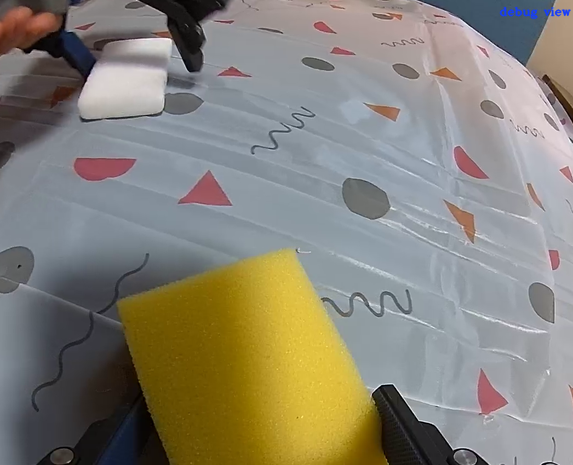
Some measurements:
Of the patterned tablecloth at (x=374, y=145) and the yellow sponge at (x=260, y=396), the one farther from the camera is the patterned tablecloth.
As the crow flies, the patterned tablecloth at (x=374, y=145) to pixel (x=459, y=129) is 10.9 cm.
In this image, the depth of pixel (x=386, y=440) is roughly 8.7 cm.
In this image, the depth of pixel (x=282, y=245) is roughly 16.4 cm.
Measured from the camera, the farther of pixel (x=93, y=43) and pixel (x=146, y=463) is pixel (x=93, y=43).
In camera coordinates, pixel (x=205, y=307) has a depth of 10.8 cm.
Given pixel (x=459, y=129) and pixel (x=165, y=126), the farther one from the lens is pixel (x=459, y=129).
